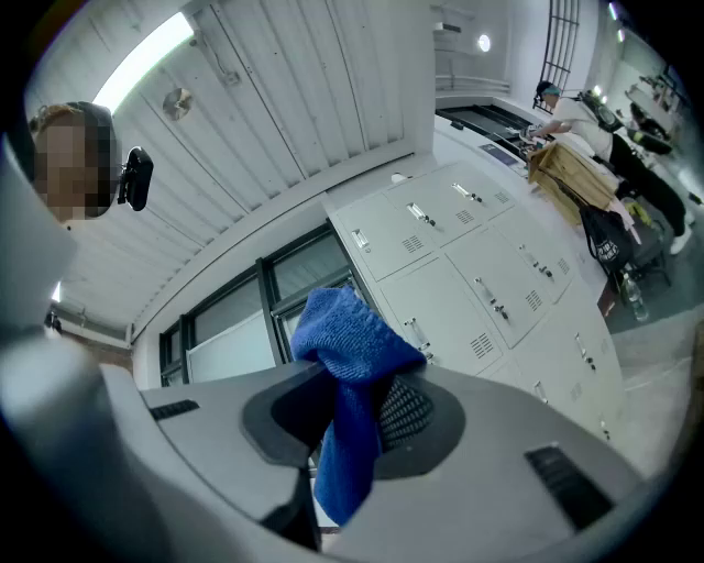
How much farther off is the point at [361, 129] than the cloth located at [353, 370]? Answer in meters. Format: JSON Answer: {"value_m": 1.345}
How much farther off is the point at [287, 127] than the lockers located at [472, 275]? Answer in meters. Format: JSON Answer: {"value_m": 0.629}
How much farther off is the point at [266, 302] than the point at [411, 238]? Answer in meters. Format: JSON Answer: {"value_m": 0.923}
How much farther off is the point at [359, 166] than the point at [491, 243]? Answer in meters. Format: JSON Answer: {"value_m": 1.078}
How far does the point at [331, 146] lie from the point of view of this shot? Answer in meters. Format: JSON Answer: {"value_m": 1.499}
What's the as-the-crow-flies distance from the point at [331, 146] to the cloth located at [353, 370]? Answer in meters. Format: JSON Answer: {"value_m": 2.031}
